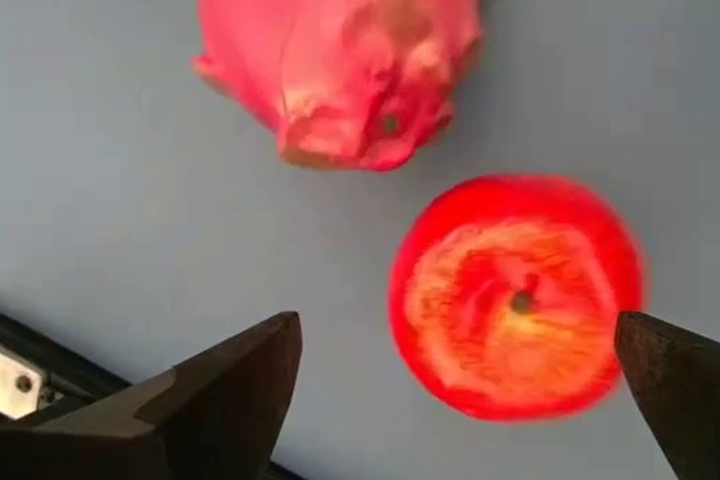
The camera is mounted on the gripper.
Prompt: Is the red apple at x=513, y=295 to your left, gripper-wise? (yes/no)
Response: No

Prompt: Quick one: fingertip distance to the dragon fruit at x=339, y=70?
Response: 2.8 inches

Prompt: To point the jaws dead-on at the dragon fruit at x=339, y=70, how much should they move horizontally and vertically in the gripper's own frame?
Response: Left: 1.1 inches; up: 2.4 inches

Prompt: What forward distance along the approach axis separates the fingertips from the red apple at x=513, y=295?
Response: 0.6 inches

